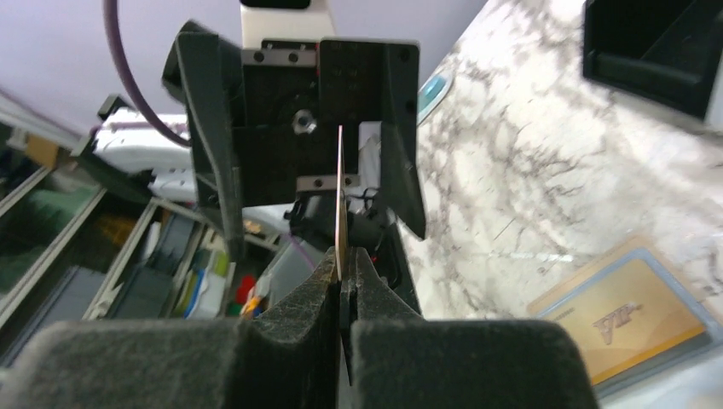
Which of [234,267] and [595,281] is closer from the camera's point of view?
[595,281]

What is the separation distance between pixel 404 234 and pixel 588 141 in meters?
0.266

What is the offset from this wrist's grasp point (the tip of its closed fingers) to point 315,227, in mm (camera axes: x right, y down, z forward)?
(-58, 9, 336)

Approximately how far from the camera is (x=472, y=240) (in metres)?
0.408

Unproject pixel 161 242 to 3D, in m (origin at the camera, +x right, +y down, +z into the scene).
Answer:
(-1.343, 0.235, 2.432)

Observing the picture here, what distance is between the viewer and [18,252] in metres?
2.013

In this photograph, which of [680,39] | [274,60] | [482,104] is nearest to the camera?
[274,60]

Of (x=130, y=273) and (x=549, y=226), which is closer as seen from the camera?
(x=549, y=226)

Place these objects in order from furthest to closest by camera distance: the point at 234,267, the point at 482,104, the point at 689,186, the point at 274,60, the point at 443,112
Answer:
the point at 234,267, the point at 443,112, the point at 482,104, the point at 689,186, the point at 274,60

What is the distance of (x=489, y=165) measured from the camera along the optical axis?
1.427 ft

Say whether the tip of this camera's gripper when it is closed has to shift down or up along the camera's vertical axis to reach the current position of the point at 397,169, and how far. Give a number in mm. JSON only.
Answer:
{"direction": "up", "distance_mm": 39}

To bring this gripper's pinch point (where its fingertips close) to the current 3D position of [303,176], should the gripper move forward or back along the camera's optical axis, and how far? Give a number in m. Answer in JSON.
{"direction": "forward", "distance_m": 0.088}

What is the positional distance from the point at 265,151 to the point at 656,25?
33.2 cm

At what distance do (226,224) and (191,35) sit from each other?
10.1 centimetres

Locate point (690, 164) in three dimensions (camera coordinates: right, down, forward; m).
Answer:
(0.229, -0.030, 0.256)

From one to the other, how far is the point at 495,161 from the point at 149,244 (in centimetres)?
252.4

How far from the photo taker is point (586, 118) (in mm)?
345

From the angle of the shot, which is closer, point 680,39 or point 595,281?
point 595,281

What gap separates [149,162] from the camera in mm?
430

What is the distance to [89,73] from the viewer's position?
0.632 m

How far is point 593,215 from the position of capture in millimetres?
301

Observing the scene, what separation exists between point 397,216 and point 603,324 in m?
0.165

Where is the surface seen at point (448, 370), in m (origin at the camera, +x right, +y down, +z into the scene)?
(0.007, 0.014, 0.031)

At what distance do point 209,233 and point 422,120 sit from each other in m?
2.416

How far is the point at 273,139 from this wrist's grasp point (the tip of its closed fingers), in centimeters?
10.8

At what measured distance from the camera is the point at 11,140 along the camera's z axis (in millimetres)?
2306

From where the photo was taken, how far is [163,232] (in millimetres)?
2500
